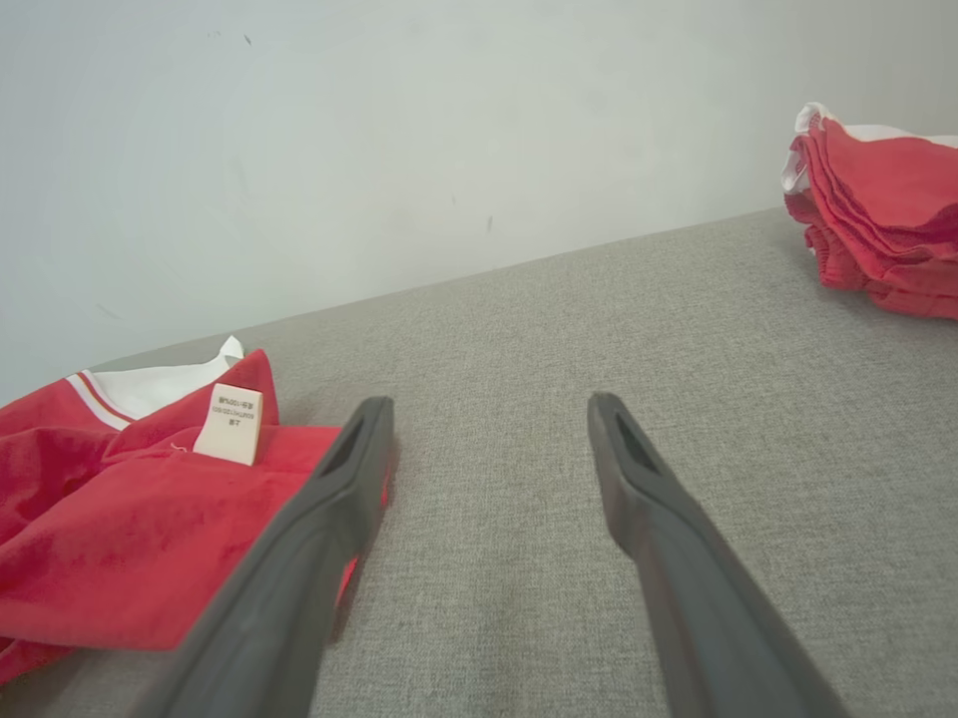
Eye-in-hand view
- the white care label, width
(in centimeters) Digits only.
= 2.5
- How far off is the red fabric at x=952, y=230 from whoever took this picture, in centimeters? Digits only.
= 18.6
